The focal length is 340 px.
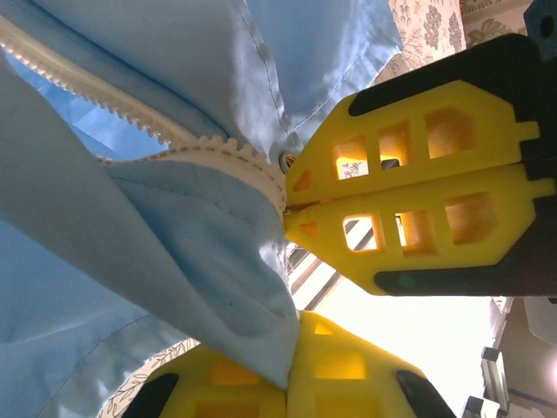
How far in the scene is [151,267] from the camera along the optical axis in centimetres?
6.1

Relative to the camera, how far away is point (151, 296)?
0.201ft

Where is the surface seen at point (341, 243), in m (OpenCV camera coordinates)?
(0.015, 0.008, 0.085)

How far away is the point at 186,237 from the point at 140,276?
1.1cm

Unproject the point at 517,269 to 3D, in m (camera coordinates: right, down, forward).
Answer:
(0.046, 0.012, 0.065)

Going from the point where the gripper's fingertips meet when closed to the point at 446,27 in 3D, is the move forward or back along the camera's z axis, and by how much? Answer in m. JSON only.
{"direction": "forward", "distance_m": 0.419}

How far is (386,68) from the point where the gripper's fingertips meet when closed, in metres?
0.377

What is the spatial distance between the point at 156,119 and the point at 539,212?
0.091 meters

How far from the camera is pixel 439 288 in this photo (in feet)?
0.239

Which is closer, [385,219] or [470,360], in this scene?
[385,219]

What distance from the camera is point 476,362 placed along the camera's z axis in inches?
25.84

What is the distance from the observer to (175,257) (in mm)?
66

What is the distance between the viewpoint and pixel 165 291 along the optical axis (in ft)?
0.202

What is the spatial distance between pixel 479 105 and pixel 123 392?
0.729 ft

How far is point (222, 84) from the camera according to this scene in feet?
0.345

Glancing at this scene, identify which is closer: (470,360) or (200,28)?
(200,28)

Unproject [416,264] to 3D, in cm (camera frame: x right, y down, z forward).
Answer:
(3.0, 1.2, 7.5)

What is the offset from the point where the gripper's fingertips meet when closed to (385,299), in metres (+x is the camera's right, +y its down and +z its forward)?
(0.121, 0.072, 0.307)

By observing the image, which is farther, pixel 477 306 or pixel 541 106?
pixel 477 306

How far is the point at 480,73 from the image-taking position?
0.068m

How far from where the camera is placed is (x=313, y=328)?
3.21 inches

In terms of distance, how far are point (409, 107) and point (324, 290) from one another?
0.872 feet

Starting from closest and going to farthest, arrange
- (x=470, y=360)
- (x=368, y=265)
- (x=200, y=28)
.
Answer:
(x=368, y=265) < (x=200, y=28) < (x=470, y=360)

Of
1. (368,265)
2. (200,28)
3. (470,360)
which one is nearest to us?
(368,265)

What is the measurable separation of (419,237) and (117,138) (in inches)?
6.83

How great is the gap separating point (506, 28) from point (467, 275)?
0.687m

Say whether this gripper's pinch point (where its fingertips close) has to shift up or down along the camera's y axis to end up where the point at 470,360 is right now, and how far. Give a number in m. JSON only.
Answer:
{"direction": "down", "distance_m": 0.248}
